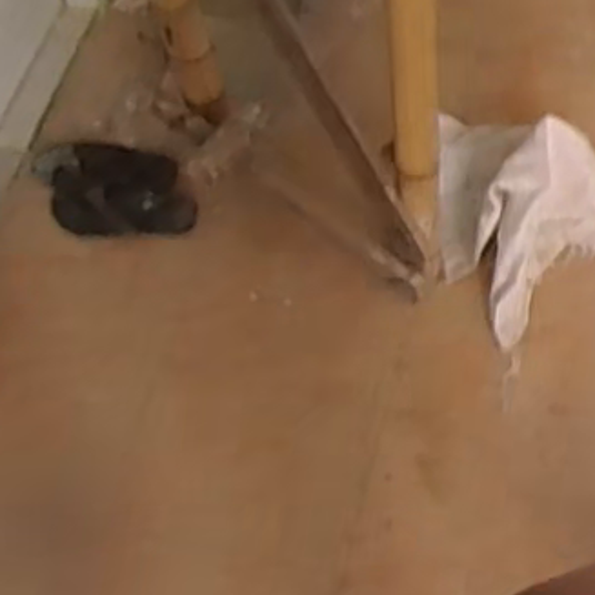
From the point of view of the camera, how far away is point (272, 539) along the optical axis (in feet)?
5.355

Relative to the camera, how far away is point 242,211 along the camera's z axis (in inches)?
75.48

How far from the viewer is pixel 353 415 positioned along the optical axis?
1736 millimetres

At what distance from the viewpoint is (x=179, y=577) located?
63.65 inches

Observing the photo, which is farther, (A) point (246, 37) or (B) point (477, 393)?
(A) point (246, 37)

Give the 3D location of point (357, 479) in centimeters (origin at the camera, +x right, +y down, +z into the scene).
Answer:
(9.8, 29.8, 167.7)

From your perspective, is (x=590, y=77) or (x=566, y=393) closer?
(x=566, y=393)

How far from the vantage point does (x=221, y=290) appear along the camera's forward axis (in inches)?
74.09

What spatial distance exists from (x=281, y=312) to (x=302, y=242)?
0.130 m

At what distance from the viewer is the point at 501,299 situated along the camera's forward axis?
177.4 cm

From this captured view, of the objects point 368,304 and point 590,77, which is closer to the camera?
point 368,304

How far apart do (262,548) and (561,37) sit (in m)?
1.210

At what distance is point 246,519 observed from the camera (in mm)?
1662

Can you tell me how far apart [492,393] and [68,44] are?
1.197 meters

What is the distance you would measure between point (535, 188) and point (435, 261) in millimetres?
214

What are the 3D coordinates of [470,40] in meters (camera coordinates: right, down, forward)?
(0.348, -0.515, 2.104)

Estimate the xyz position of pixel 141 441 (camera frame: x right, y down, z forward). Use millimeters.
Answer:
(-262, 242, 1752)

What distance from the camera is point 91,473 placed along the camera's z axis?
1716 millimetres

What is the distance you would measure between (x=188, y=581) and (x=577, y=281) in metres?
0.848

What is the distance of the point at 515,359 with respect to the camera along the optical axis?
1.759 m

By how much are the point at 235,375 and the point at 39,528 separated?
0.409 meters
